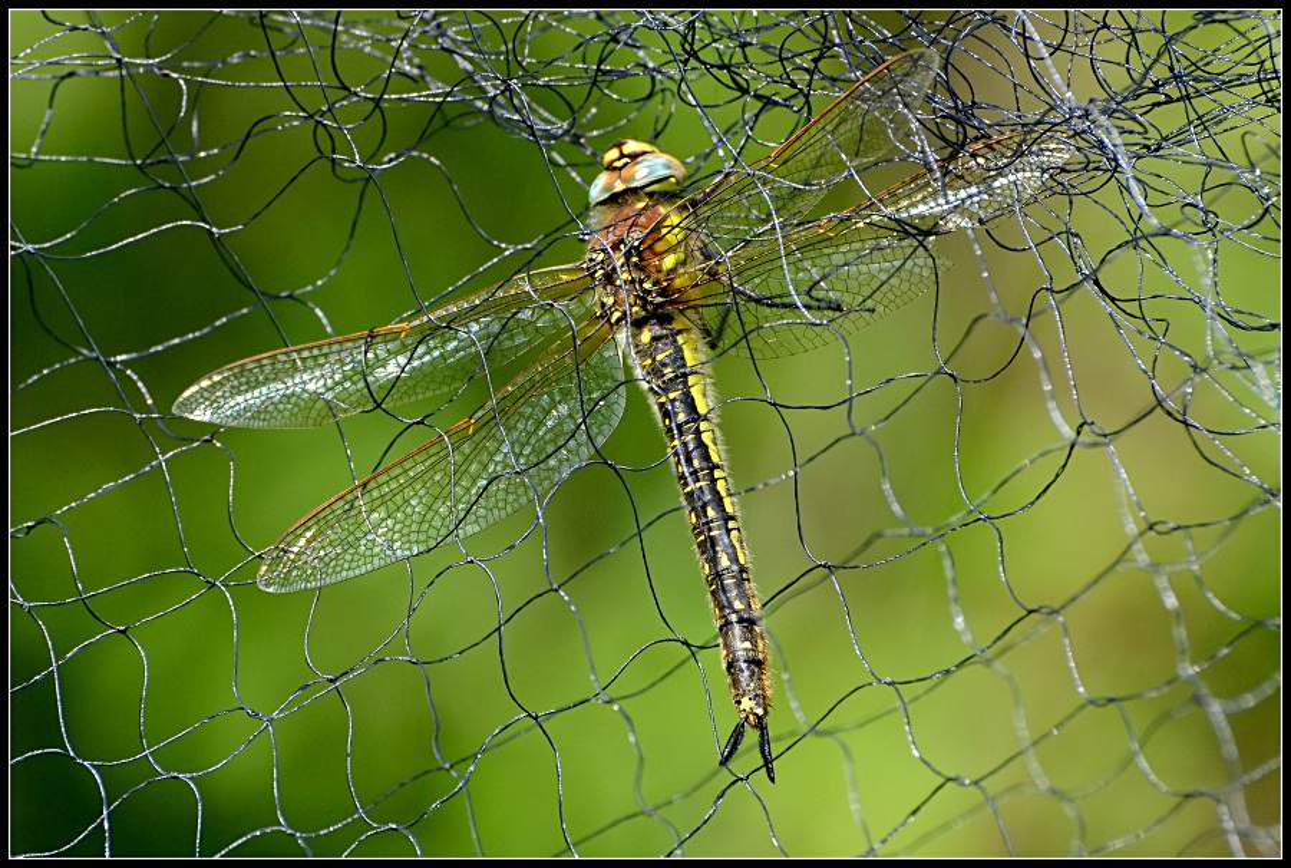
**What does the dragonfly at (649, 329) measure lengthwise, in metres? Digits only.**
0.077

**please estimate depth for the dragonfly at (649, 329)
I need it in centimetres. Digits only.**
12.3

